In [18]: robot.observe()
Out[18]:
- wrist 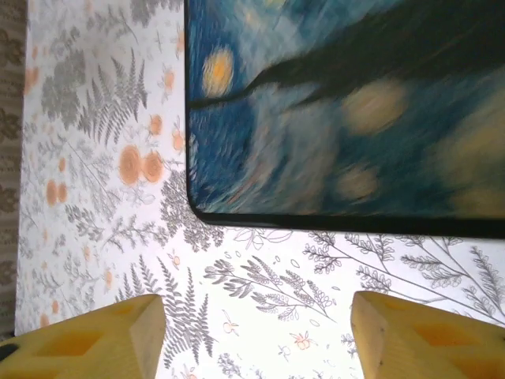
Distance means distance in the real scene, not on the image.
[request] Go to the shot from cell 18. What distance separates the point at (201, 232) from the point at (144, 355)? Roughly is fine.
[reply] The Euclidean distance from the point at (201, 232) to the point at (144, 355) measures 17 cm.
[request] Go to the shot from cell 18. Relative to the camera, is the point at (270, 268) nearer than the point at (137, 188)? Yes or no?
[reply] yes
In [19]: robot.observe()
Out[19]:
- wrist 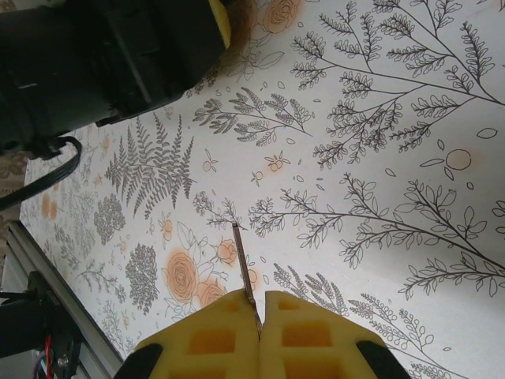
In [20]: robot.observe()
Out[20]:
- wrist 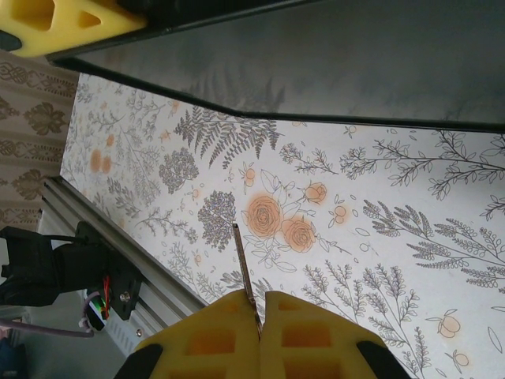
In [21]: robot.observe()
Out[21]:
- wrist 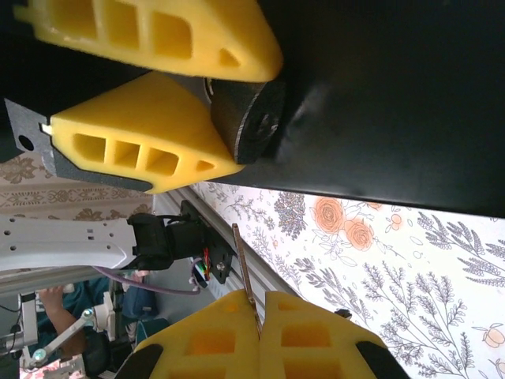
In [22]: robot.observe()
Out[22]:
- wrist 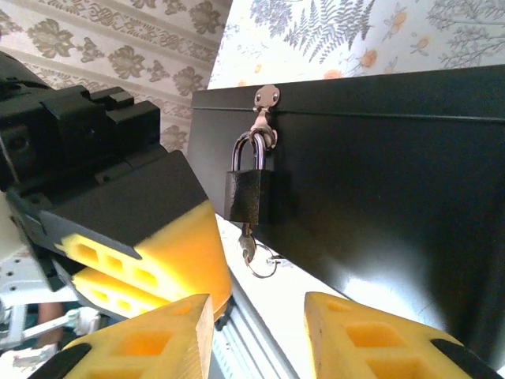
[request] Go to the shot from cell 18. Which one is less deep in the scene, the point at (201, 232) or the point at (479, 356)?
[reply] Depth-wise, of the point at (201, 232) and the point at (479, 356), the nearer is the point at (479, 356).
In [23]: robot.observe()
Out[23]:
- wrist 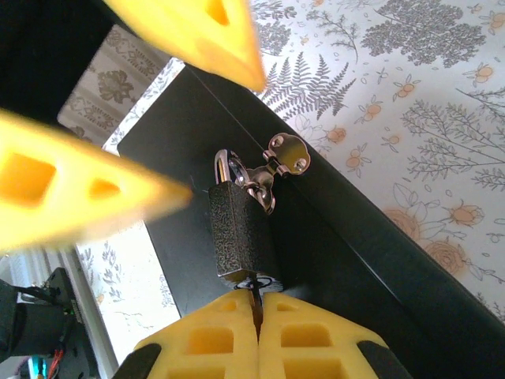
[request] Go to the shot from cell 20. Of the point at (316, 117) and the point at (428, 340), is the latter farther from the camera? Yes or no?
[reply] no
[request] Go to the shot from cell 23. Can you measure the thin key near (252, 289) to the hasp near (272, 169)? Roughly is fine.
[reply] The distance separating the thin key near (252, 289) and the hasp near (272, 169) is roughly 5 cm.
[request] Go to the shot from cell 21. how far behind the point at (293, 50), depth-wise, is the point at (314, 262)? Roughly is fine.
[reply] Taking the point at (293, 50) as the reference, the point at (314, 262) is farther away by 24 cm.
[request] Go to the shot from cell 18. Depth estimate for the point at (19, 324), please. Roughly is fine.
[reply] The point at (19, 324) lies at roughly 53 cm from the camera.
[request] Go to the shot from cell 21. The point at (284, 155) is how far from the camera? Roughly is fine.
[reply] The point at (284, 155) lies at roughly 12 cm from the camera.
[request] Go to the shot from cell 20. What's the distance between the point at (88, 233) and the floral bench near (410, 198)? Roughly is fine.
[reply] The point at (88, 233) and the floral bench near (410, 198) are 48 cm apart.
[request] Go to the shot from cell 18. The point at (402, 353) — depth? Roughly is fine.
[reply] The estimated depth of the point at (402, 353) from the camera is 6 cm.
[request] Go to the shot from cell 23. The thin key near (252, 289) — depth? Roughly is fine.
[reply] The camera is separated from the thin key near (252, 289) by 9 cm.
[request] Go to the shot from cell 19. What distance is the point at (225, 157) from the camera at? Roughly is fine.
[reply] The point at (225, 157) appears at a camera distance of 22 cm.
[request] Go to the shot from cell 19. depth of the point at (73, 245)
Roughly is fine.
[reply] Measured from the camera, the point at (73, 245) is 40 cm away.
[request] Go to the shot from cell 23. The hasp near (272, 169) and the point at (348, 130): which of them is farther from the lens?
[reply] Comparing how far the hasp near (272, 169) and the point at (348, 130) are from the camera, the farther is the point at (348, 130).
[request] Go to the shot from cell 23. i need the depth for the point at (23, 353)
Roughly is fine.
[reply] The camera is separated from the point at (23, 353) by 38 cm.
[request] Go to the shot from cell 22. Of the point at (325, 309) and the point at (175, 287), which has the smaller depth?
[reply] Comparing the point at (325, 309) and the point at (175, 287), the smaller distance from the camera belongs to the point at (325, 309).
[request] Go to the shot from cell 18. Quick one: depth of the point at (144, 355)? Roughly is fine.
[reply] Along the camera's viewing axis, the point at (144, 355) is 8 cm out.
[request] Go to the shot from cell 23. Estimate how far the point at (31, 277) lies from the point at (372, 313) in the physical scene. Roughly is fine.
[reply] The straight-line distance between the point at (372, 313) and the point at (31, 277) is 63 cm.
